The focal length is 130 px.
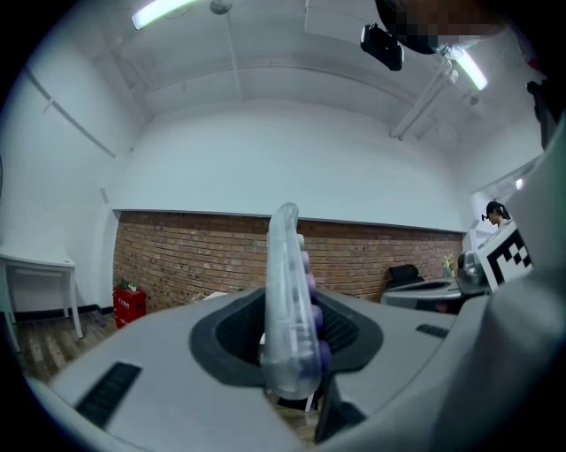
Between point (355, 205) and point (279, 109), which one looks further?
point (279, 109)

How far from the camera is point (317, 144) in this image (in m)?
1.207

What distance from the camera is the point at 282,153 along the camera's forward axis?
1.161m

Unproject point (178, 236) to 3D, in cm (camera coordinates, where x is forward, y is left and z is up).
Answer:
(109.1, 101.2, -10.2)

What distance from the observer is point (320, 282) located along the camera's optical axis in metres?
1.064

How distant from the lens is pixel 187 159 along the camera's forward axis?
3.658 ft

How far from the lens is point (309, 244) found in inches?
44.66

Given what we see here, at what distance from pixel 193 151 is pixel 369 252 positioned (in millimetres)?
2052

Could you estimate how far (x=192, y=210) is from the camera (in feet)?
3.311

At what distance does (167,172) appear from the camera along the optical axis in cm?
107.8

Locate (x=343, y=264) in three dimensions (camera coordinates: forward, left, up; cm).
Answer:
(110.7, -53.8, -34.8)

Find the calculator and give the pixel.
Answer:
[289, 299]

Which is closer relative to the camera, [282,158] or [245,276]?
[245,276]

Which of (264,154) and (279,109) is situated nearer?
(264,154)

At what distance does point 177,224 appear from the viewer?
1.113m

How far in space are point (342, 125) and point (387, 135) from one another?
0.741 meters

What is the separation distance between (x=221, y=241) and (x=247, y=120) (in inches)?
52.87

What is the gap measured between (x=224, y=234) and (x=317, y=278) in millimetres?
891
